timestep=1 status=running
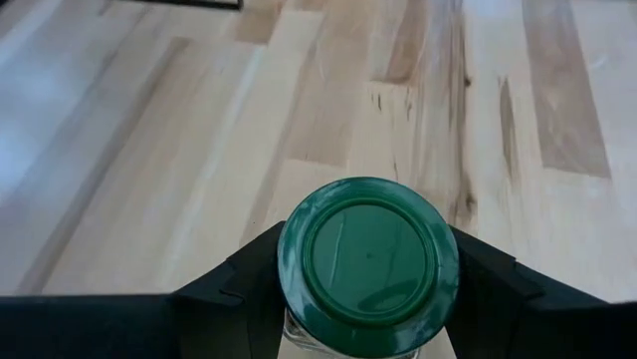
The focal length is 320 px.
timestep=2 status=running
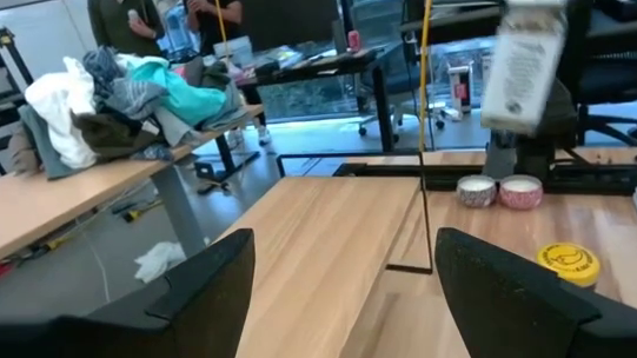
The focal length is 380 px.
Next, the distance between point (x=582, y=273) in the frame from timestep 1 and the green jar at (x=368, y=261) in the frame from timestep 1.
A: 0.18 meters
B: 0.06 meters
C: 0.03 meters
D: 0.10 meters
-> A: 0.18 meters
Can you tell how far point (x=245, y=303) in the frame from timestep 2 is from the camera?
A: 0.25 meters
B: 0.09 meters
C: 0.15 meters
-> B: 0.09 meters
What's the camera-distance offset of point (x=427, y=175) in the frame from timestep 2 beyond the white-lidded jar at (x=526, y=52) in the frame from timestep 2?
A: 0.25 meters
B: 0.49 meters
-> B: 0.49 meters
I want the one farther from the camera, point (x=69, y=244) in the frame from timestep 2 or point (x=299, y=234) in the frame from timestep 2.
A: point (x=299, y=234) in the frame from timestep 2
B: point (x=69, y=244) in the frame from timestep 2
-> B: point (x=69, y=244) in the frame from timestep 2
